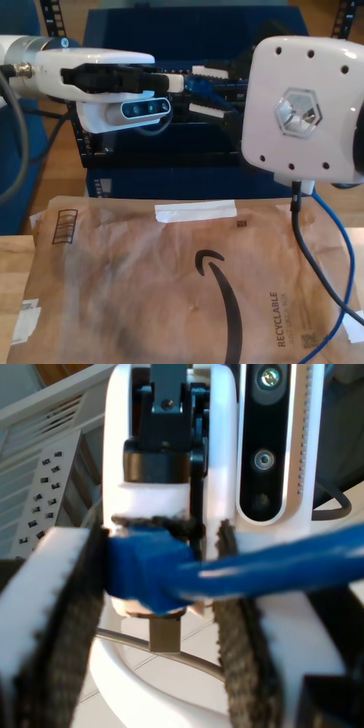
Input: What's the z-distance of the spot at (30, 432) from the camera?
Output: Approximately 2.83 metres.
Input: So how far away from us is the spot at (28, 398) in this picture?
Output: Approximately 2.82 metres.
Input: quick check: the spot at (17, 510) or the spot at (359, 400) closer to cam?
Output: Closer: the spot at (359, 400)
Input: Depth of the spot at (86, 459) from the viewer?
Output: About 2.89 metres.
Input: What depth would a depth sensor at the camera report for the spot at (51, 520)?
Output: About 2.61 metres.
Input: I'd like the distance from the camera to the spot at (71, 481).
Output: Around 2.73 metres.
